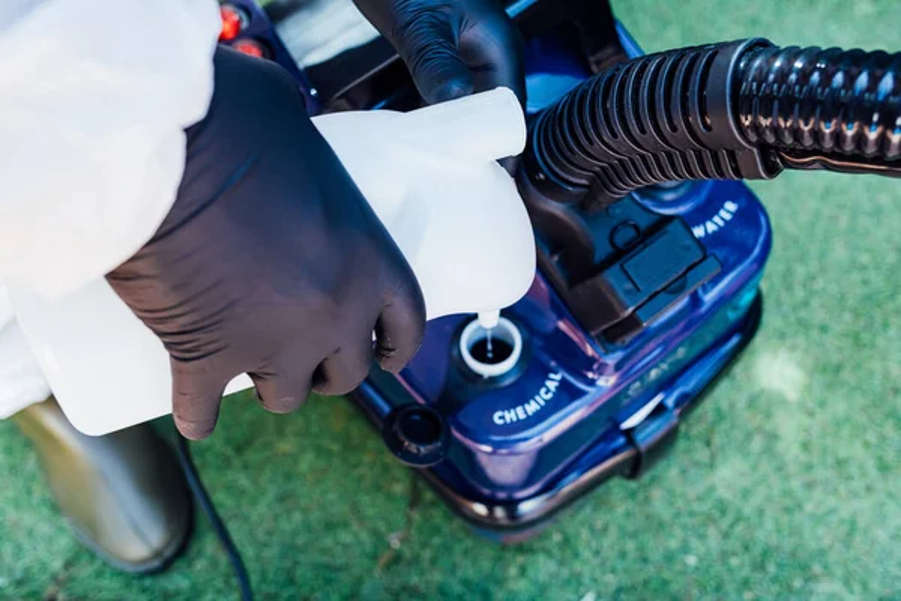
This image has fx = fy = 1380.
Of the two, the black rubber cap @ 416,434 and the textured black hose coupling @ 647,126, which is closest to the camera?
Answer: The textured black hose coupling.
Of the two, the spot at pixel 32,269 and the white plastic bottle @ 406,197, which is closest to the camera?
Answer: The spot at pixel 32,269.
What distance is there between the black rubber cap @ 416,434 and the white plastic bottle @ 406,197 in cm? Round it.
Answer: 20cm.
In this picture, how far from the camera is the black latex glove @ 269,259 in cm? Round it.
Answer: 63cm.
How far from the camera would you say the spot at pixel 44,129 is in cm? Round it.
Answer: 56cm.
